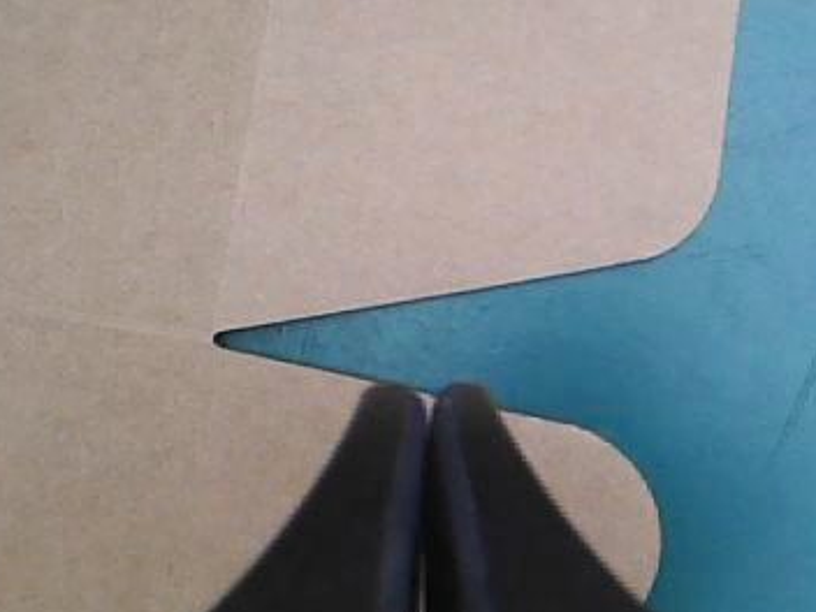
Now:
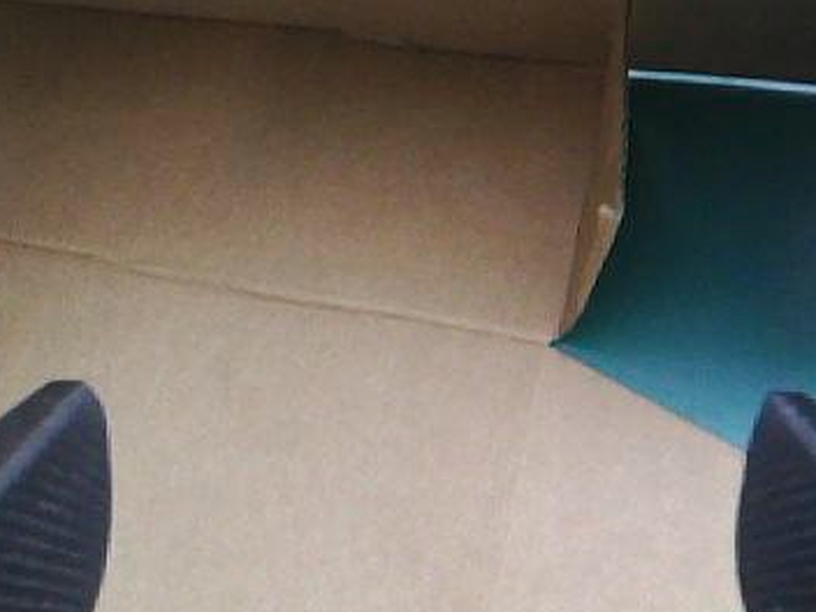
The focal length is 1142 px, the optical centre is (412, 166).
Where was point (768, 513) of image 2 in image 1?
on the gripper
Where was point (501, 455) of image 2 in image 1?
out of view
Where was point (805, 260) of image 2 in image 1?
out of view
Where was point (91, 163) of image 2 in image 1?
out of view
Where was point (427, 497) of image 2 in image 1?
out of view
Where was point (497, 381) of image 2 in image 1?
out of view
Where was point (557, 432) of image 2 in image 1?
out of view
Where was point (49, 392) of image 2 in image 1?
on the gripper
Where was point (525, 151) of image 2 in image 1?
out of view
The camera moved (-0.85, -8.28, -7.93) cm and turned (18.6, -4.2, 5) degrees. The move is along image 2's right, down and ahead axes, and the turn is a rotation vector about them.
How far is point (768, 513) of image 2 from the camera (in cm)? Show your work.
Same point in image 1: it moves with the camera, so can't triangulate
Depth by eye ≈ 11.3 cm
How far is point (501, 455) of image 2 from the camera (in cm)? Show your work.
Same point in image 1: out of view, so can't triangulate
Depth by eye ≈ 34.3 cm
